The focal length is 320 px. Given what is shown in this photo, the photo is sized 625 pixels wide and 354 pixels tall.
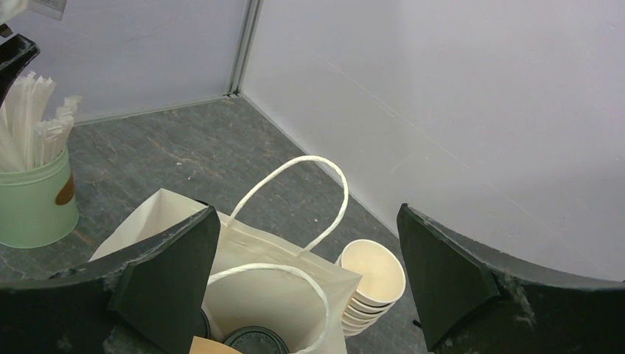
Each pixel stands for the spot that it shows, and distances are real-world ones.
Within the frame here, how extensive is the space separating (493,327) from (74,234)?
60.7 cm

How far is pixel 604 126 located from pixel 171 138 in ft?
2.715

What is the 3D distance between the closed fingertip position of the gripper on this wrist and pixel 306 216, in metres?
0.571

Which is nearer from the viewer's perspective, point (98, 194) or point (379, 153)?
point (98, 194)

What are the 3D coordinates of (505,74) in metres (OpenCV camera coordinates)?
(0.349, -0.186, 0.566)

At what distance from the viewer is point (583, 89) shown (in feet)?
1.661

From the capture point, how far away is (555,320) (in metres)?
0.055

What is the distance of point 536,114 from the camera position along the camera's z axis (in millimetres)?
555

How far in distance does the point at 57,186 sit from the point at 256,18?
0.664m

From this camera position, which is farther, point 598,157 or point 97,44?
point 97,44

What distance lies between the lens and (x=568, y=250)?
581 millimetres

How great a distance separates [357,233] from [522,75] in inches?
17.45

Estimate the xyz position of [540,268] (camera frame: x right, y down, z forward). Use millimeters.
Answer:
(58, 23, 80)

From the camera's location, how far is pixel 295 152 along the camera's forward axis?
87.2cm

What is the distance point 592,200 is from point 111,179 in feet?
2.835

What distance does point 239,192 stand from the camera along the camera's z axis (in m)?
0.693

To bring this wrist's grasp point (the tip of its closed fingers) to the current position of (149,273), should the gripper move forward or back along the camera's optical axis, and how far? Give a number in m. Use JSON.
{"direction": "back", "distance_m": 0.065}

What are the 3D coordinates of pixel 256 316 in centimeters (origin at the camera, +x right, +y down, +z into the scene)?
(-6.4, 16.5, 37.7)

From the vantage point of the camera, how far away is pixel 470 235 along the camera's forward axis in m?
0.688

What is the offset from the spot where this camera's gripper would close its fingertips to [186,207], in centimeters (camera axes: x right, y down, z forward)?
(-11.7, 1.2, 15.5)

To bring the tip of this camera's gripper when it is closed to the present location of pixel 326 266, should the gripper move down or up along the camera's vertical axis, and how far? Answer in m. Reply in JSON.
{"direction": "down", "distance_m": 0.070}

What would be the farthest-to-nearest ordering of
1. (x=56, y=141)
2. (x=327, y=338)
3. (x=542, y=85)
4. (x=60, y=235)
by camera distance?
(x=542, y=85) > (x=60, y=235) > (x=56, y=141) > (x=327, y=338)

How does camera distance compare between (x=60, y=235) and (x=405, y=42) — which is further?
(x=405, y=42)

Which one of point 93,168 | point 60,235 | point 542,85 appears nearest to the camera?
point 60,235

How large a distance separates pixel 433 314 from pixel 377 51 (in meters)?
0.686

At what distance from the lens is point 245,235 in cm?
31.2

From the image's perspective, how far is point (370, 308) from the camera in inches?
14.86
